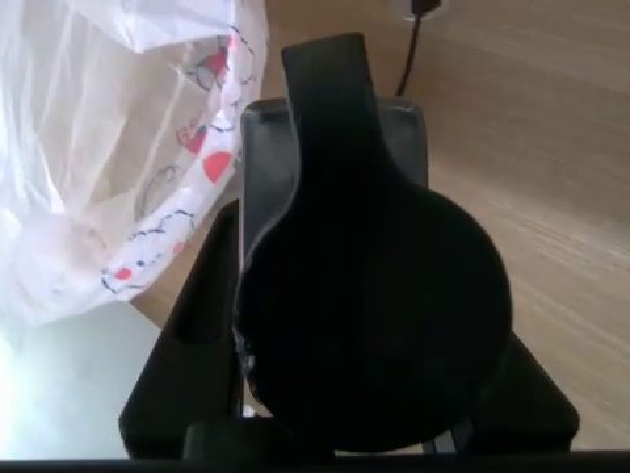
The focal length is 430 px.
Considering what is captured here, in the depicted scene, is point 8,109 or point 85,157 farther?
point 85,157

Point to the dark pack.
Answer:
[370,302]

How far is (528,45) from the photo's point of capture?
337 mm

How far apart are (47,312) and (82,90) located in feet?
0.721

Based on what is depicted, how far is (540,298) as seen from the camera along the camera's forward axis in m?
0.311

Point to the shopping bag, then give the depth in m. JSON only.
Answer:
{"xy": [82, 158], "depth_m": 0.430}

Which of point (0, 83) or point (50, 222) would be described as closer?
point (0, 83)

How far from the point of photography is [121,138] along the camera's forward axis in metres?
0.454

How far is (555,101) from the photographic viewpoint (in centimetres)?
32.5

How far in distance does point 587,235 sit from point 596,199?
2.6cm

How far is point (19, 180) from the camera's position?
0.328 metres

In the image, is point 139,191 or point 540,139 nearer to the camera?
point 540,139

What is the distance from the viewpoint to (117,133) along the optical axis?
45.3 cm

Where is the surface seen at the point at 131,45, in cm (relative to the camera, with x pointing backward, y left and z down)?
(-38.4, 17.2, -18.0)

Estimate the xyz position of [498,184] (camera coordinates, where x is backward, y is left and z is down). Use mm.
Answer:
(-330, -135, -39)

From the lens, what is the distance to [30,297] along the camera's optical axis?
13.44 inches

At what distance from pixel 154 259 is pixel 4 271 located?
12.5 cm

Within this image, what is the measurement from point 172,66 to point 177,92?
28mm

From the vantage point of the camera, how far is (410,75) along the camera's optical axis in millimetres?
366
